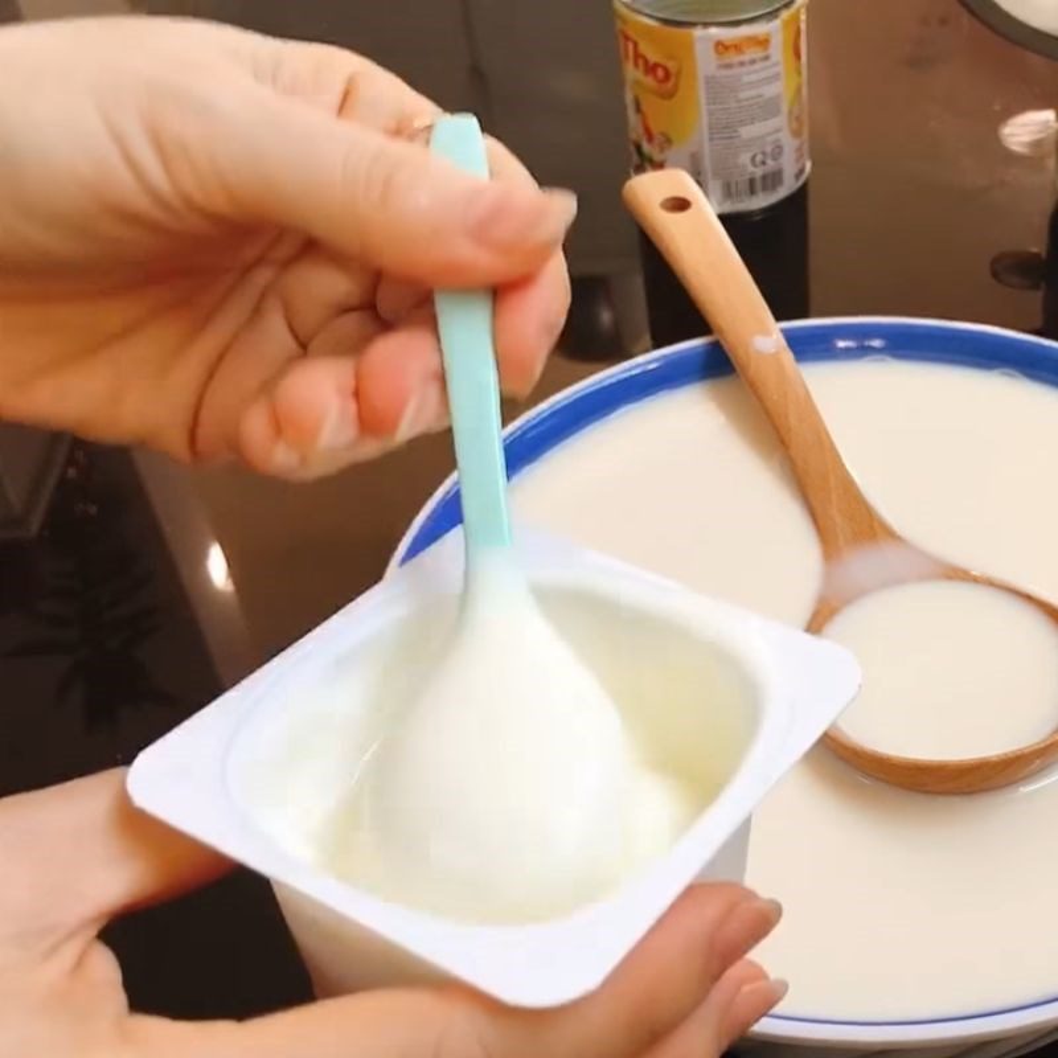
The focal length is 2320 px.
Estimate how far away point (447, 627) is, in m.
0.36
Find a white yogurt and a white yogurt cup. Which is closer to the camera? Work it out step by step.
White yogurt: pixel (504, 765), depth ≈ 34.0 cm
White yogurt cup: pixel (419, 942), depth ≈ 30.2 cm
Comparison: 30.2 < 34.0
Answer: white yogurt cup
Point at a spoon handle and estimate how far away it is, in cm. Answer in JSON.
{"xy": [474, 372], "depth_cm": 36.7}
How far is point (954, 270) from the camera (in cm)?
54.4
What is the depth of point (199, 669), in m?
0.47
